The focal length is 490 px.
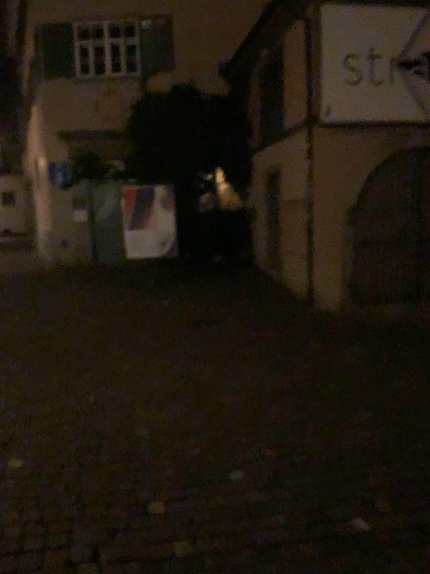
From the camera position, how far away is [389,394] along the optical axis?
4312 mm

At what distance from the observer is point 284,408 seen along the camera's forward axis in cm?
395

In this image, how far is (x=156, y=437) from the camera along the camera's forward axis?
11.0 ft

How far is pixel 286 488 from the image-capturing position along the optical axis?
280cm

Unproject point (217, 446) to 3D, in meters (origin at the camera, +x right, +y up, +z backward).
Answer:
(0.02, -1.11, -3.28)

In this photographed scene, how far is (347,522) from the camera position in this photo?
8.24 ft

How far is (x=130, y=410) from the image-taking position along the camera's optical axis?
3.78 m

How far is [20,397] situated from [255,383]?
80.0 inches

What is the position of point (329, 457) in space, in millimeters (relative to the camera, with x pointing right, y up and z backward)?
(751, -1151, -3170)

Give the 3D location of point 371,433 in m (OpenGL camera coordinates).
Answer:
(1.15, -1.11, -3.55)

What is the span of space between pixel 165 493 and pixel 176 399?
1.36 metres

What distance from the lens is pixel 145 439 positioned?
3.31m

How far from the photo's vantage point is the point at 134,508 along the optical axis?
2541 mm

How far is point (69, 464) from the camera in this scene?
116 inches

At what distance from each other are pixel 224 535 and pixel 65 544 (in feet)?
2.44
